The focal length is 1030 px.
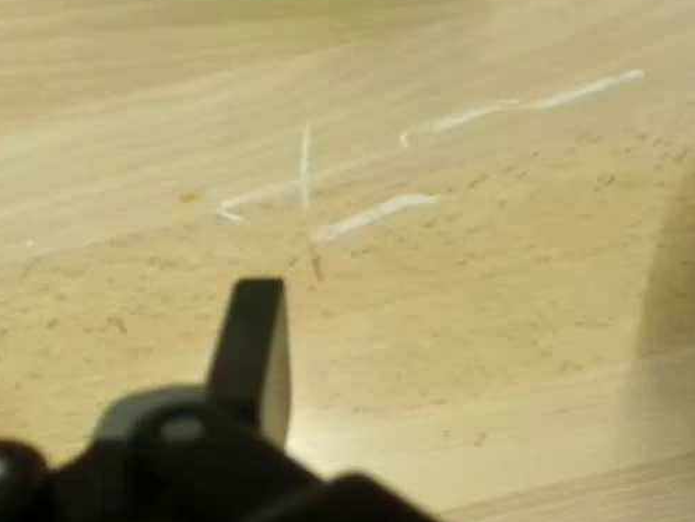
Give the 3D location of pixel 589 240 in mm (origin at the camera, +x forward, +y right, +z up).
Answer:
(336, 80, 7)

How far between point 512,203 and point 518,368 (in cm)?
5.8

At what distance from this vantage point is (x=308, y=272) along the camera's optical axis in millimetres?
339

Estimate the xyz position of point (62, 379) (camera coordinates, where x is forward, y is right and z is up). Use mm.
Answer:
(350, -95, -40)

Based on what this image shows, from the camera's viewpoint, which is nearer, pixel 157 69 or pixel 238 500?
pixel 238 500

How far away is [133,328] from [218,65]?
9.2cm

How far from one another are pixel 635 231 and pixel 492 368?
6.7cm

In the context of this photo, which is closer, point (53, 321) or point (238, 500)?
point (238, 500)

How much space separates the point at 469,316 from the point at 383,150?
0.064 m

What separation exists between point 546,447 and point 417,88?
13.4 cm

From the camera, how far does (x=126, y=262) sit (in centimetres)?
33.7

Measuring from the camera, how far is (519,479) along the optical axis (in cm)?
36.2

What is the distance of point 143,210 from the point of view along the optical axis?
331 millimetres

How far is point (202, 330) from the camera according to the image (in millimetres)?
344

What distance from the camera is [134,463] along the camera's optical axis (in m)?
0.110

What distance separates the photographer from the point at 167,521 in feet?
0.343

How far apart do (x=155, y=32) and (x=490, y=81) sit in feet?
0.336

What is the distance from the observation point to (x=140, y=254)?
0.336 metres

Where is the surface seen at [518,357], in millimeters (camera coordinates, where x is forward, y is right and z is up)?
(348, 59, -33)

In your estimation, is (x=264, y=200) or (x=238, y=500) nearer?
(x=238, y=500)

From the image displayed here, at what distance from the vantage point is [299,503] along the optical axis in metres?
0.092
